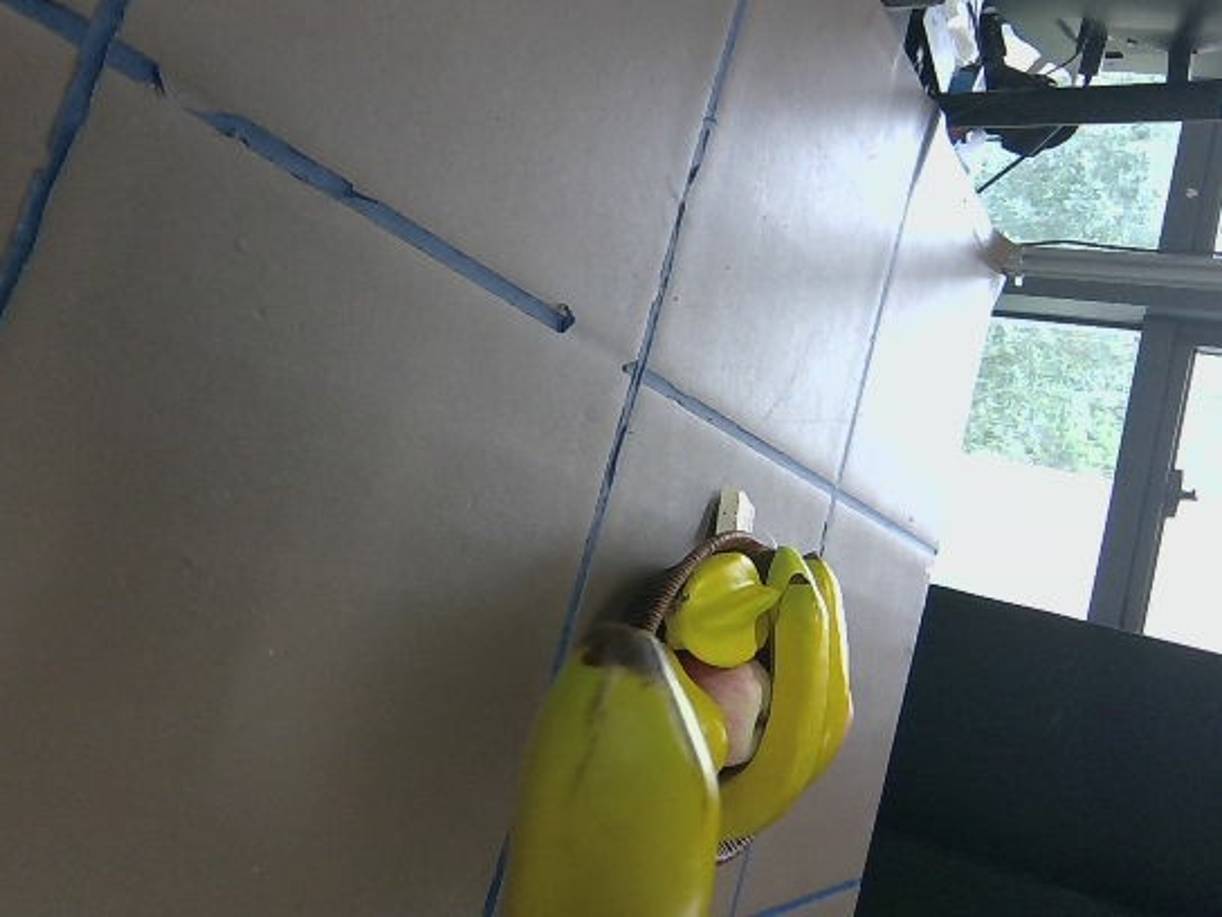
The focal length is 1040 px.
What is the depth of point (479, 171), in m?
0.513
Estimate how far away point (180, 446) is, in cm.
39.9
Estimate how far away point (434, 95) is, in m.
0.482
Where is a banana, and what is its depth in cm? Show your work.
Position in the image: (614, 832)
Edges: (524, 770), (710, 770)
Size in the image = 710 − 524 = 186 px
Actual size ≈ 3.0 cm
Depth = focal length × actual size / size in the image = 1040 × 3.0 / 186 = 16.8 cm
